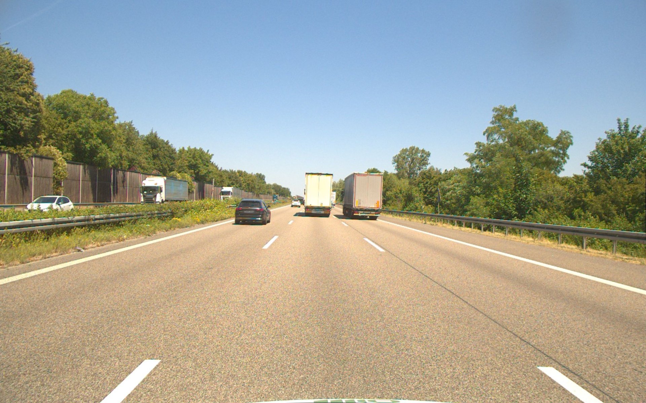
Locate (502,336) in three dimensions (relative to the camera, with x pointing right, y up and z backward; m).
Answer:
(2.02, -1.52, -6.27)

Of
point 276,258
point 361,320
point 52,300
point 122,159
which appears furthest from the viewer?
point 122,159

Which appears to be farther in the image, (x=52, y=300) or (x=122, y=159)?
(x=122, y=159)

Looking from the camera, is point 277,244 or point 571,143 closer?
point 277,244

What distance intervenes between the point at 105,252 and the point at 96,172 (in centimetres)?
5980

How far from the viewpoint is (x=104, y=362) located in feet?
16.9

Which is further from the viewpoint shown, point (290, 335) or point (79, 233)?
point (79, 233)

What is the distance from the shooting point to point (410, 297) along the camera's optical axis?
875 cm

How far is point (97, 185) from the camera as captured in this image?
70.5 m

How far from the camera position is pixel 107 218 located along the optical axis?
20.9 m

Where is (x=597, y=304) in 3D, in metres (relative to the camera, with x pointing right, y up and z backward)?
(4.14, -1.57, -8.37)

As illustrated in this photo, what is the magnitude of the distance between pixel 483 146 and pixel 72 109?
50.2 m

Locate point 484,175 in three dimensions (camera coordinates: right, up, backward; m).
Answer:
(12.51, 1.71, -43.46)

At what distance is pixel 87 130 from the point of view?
66.3 m

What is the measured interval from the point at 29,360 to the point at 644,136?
30.6m

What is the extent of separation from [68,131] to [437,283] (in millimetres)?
64479

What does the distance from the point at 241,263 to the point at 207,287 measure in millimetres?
3338

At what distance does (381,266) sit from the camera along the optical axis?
13024 millimetres

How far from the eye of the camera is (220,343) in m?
5.83

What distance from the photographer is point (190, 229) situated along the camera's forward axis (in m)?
26.3

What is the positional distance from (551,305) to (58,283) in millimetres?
8258

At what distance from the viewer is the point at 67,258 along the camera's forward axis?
13742mm

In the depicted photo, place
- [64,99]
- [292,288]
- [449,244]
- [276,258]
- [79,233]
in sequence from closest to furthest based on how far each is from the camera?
[292,288] → [276,258] → [79,233] → [449,244] → [64,99]
